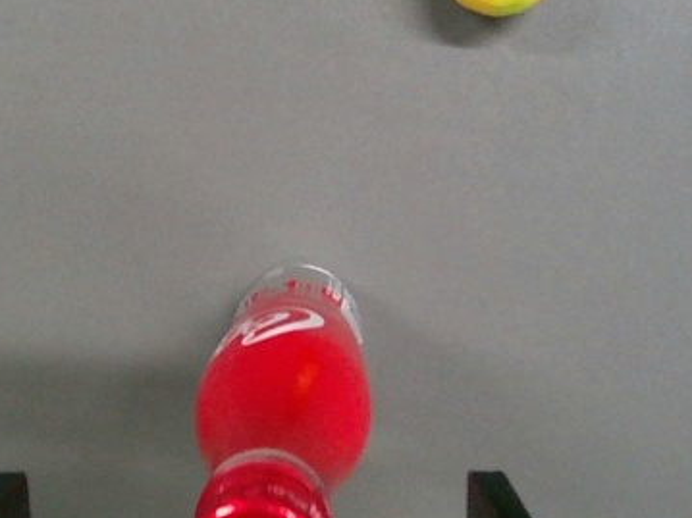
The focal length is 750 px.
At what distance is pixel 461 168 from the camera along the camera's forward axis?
12.66 inches

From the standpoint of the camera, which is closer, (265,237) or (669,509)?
(265,237)

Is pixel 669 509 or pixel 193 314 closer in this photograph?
pixel 193 314

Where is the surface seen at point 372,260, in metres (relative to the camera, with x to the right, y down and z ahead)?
(0.011, 0.001, 0.326)

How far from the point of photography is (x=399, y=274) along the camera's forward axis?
328mm

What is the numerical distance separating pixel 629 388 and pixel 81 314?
0.246m

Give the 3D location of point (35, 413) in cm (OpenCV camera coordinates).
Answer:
(-14.1, 7.0, 33.0)

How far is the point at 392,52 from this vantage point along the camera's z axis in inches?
12.27

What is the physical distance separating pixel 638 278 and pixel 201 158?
19.7 centimetres

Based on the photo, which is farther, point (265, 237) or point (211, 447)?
point (265, 237)

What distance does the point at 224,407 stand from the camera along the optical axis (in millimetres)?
189

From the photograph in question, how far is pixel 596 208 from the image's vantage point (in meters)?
0.328

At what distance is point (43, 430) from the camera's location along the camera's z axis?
1.087 feet

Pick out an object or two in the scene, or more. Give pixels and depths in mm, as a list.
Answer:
- bottle (282, 414): 181 mm

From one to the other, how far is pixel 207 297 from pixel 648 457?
21.1 cm

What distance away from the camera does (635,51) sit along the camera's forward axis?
1.040 feet

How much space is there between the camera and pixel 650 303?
33.6 centimetres

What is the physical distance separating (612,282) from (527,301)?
38 mm
